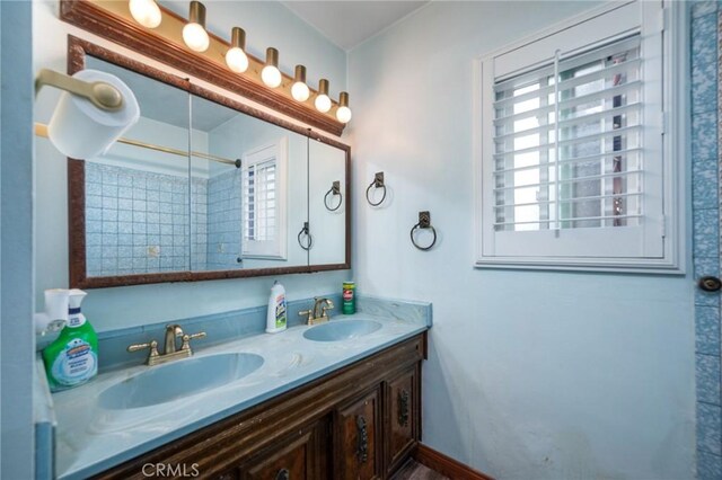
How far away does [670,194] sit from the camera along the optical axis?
965 millimetres

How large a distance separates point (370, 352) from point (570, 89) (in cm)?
135

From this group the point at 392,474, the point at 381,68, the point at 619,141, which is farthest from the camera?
the point at 381,68

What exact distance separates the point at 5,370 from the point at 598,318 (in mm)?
1612

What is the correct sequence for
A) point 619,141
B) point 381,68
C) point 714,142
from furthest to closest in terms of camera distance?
point 381,68, point 619,141, point 714,142

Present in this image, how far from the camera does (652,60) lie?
1.00 metres

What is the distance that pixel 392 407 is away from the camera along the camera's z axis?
1.35 meters

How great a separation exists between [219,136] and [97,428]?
106cm

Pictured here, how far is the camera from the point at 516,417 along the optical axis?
1.28m

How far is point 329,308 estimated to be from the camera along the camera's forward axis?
1.67m

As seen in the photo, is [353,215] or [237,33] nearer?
[237,33]

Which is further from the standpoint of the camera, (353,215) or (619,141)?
(353,215)

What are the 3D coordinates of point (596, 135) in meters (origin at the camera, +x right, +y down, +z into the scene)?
(0.88, -0.39, 1.09)

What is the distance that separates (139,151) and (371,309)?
1348mm

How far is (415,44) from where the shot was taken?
162 centimetres

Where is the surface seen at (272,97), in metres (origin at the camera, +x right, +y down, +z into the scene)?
(-0.45, -0.72, 1.46)

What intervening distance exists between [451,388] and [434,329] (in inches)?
11.5

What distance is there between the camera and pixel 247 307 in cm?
137

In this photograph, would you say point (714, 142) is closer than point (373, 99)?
Yes

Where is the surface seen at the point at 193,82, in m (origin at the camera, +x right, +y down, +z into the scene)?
(-0.70, -0.66, 1.21)

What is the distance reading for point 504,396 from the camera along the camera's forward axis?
1.31 meters

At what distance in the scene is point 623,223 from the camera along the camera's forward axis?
3.49ft

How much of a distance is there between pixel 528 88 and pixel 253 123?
127 cm
